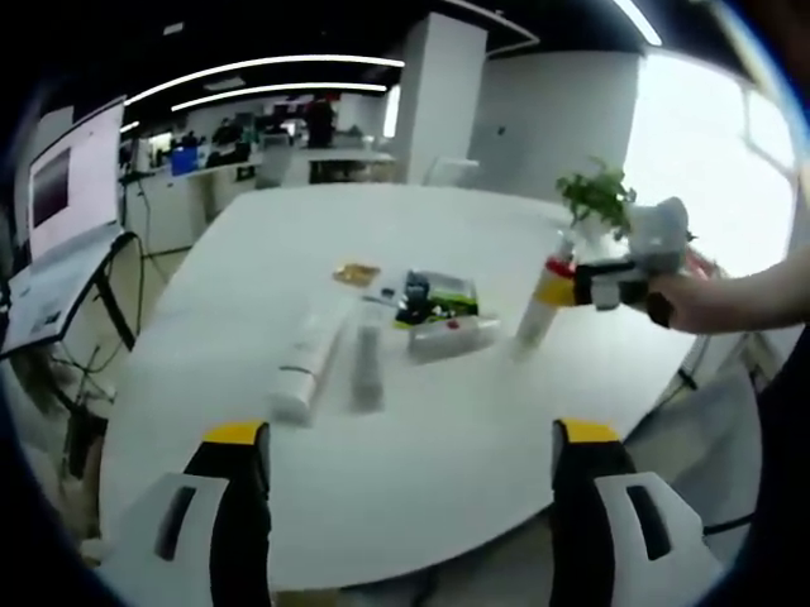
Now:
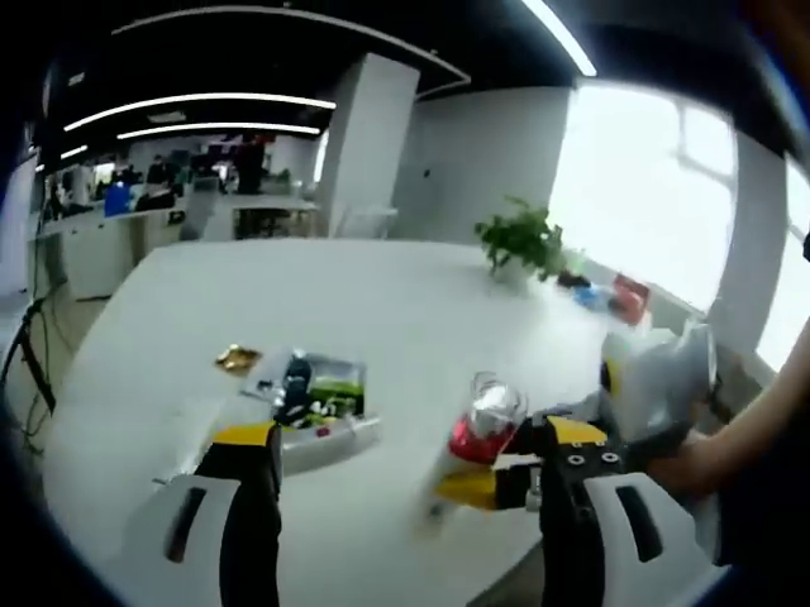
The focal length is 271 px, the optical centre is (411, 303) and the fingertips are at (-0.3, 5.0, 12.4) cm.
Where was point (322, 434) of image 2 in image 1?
[452, 326]
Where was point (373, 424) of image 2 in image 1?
[492, 325]
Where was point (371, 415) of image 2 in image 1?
[489, 318]
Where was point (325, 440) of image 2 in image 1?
[455, 333]
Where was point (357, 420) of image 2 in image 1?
[480, 320]
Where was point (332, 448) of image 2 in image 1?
[460, 341]
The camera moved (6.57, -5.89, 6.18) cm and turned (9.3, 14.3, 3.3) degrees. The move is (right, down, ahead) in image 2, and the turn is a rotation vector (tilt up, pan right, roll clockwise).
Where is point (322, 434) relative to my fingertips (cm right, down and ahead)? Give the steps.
In image 1: (452, 326)
Lens distortion: too large to triangulate
Depth ~ 24.8 cm
Right of the camera ~ -9.4 cm
Down from the camera ~ 13.7 cm
Offset = (right, down, depth) - fingertips = (-9.4, 13.7, 24.8) - (-0.3, 5.0, 12.4) = (-9.1, 8.7, 12.4) cm
Would the fingertips close on that exact spot? no
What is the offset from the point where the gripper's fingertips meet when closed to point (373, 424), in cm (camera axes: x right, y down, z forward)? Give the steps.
In image 1: (492, 325)
Lens distortion: too large to triangulate
Depth ~ 28.9 cm
Right of the camera ~ -4.4 cm
Down from the camera ~ 14.0 cm
Offset = (right, down, depth) - fingertips = (-4.4, 14.0, 28.9) - (-0.3, 5.0, 12.4) = (-4.1, 9.0, 16.5) cm
Would the fingertips close on that exact spot? no
